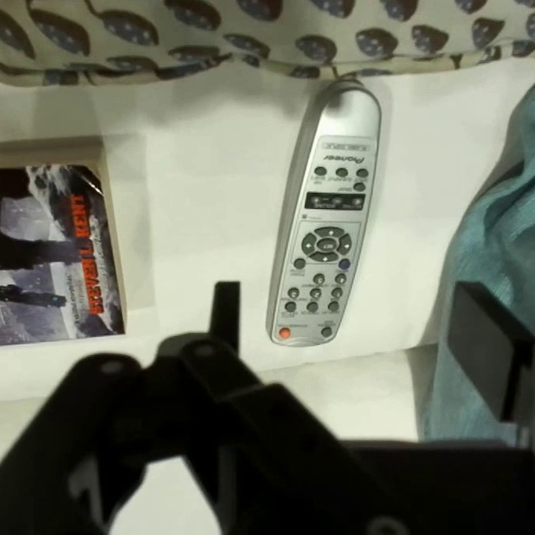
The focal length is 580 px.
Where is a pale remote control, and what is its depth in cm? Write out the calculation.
Pixel: (331, 180)
Opposite edges: (284, 206), (366, 222)
Apparent span = sqrt((366 - 284)^2 + (222 - 206)^2) = 84 px
Real span ≈ 4.9 cm
Distance = focal length * real span / apparent span = 580 * 4.9 / 84 = 33.8 cm
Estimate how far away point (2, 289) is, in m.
0.303
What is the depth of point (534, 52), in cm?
22.1
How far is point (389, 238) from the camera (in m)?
0.360
